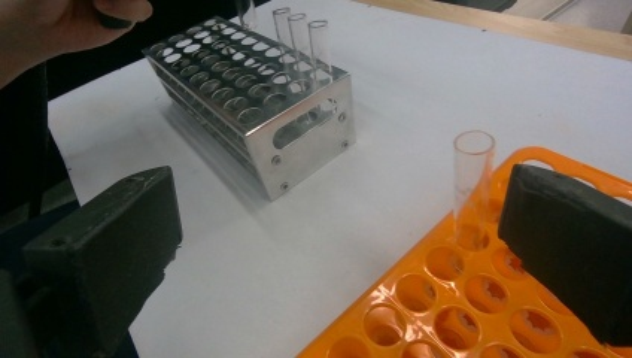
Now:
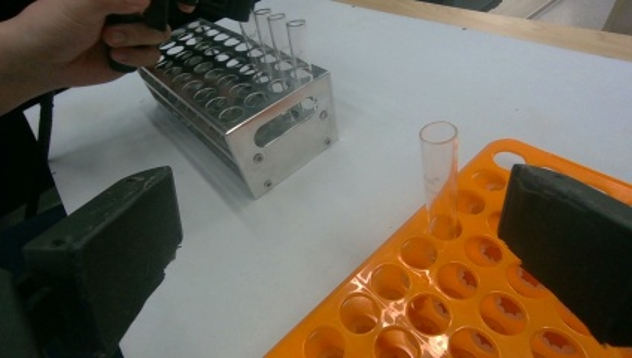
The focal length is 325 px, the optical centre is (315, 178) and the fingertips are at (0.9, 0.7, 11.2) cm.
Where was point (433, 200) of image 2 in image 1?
[461, 210]
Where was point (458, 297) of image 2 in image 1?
[486, 311]
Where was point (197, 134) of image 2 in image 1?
[212, 134]
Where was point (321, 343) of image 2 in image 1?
[343, 354]
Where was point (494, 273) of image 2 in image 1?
[524, 287]
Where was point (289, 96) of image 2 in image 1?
[310, 97]
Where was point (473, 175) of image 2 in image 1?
[500, 183]
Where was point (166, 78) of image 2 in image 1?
[183, 76]
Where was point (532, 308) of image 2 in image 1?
[565, 325]
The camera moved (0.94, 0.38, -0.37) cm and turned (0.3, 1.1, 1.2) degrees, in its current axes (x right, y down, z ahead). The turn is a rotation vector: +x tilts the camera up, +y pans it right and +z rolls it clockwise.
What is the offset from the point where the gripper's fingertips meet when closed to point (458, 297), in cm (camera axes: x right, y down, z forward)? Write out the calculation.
In image 1: (486, 311)
Lens distortion: small
Without the rotation = (486, 311) rotated by (-0.3, -1.1, -1.2) degrees = (481, 308)
Shift in x = 481 - 458 = 23 px
Pixels from centre = 481 - 315 = 166 px
Depth = (focal length * move right - pixels from centre * move ahead) / shift = (325 * 0.94 - 166 * (-0.37)) / 23 = (305.5 - (-61.42)) / 23 = 366.92 / 23 = 16.0 cm
Right of the camera = (x - centre x) * depth / focal length = (458 - 315) * 16.0 / 325 = 7.0 cm
Down from the camera = (y - centre y) * depth / focal length = (297 - 178) * 16.0 / 325 = 5.9 cm
Offset = (right, down, depth) - fingertips = (7.0, 5.9, 16.0) - (0.9, 0.7, 11.2) = (6.1, 5.2, 4.8) cm
Between the fingers? no
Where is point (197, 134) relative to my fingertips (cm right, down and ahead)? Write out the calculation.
In image 1: (212, 134)
Lens distortion: small
Without the rotation = (212, 134) rotated by (-0.3, -1.1, -1.2) degrees = (204, 138)
Shift in x = 204 - 197 = 7 px, too small to triangulate
Depth ≈ 33.4 cm
Right of the camera = (x - centre x) * depth / focal length = (197 - 315) * 33.4 / 325 = -12.1 cm
Down from the camera = (y - centre y) * depth / focal length = (134 - 178) * 33.4 / 325 = -4.5 cm
Offset = (right, down, depth) - fingertips = (-12.1, -4.5, 33.4) - (0.9, 0.7, 11.2) = (-13.0, -5.2, 22.2) cm
Between the fingers? no
